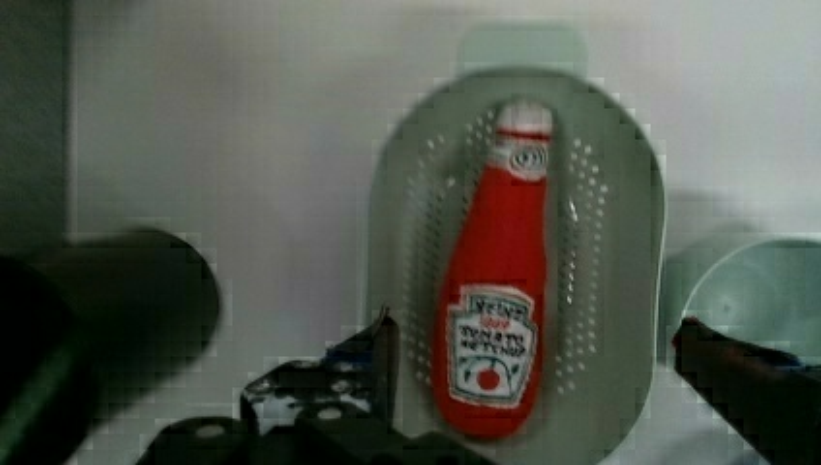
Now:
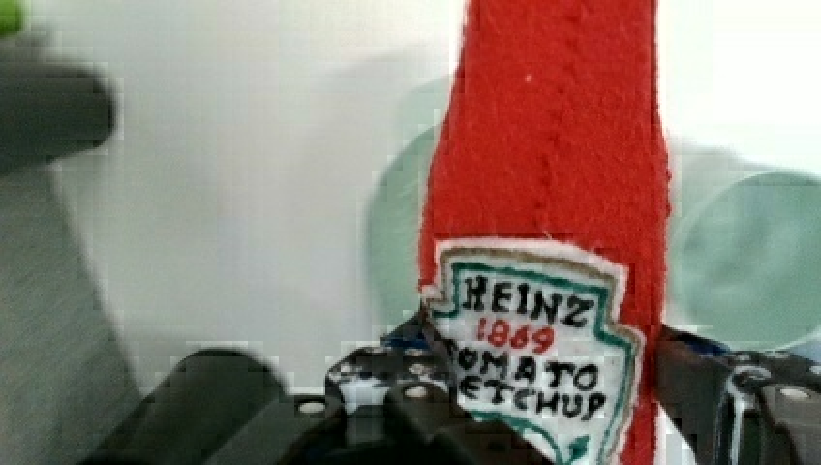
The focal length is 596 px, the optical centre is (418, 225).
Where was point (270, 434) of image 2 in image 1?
on the gripper
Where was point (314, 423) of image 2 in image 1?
on the gripper
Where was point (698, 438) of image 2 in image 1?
on the gripper
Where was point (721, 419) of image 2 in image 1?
on the gripper
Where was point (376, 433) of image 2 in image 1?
on the gripper
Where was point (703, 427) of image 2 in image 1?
on the gripper
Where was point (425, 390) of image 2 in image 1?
on the gripper
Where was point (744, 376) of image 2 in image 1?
on the gripper
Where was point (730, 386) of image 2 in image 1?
on the gripper
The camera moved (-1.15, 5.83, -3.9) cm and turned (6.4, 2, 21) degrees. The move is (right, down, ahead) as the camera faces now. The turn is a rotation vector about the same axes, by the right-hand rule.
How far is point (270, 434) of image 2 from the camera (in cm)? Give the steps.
Same point in image 1: it moves with the camera, so can't triangulate
Estimated depth ~ 9.6 cm
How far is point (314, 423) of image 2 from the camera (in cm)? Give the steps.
Same point in image 1: it moves with the camera, so can't triangulate
Estimated depth ~ 9.9 cm
